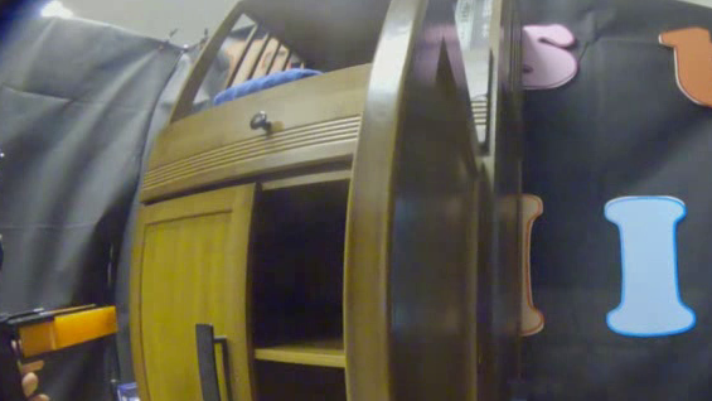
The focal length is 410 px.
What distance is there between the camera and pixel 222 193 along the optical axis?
51.5cm

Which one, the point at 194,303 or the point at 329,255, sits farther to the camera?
the point at 329,255

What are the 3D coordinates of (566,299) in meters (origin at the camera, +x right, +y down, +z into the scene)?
(0.360, 0.189, 0.607)

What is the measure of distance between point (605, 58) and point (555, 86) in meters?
0.153

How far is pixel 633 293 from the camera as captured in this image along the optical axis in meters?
0.558

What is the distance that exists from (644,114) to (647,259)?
13.90 inches

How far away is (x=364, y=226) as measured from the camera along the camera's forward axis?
0.119 metres

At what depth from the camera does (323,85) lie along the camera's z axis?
49.7 cm

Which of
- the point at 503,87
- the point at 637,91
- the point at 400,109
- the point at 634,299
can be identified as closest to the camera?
the point at 400,109

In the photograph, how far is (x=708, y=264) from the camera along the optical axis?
0.513 m

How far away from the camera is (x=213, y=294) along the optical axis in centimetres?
48.7

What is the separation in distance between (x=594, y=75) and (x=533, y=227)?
1.370 ft

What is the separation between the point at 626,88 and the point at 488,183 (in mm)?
602

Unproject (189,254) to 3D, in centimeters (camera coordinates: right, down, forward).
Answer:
(-23.4, 6.2, 52.4)

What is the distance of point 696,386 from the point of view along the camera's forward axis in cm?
44.9

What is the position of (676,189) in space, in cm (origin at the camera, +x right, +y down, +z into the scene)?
(57.9, -5.8, 58.7)

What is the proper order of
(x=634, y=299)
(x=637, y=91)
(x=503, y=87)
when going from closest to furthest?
(x=503, y=87)
(x=634, y=299)
(x=637, y=91)

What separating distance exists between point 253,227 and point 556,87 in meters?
0.653

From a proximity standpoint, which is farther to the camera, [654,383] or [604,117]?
[604,117]

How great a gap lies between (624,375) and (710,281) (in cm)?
26.3

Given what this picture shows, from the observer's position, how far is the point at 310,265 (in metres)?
0.829

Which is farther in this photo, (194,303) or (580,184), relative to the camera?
(580,184)

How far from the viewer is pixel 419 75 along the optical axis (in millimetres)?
150
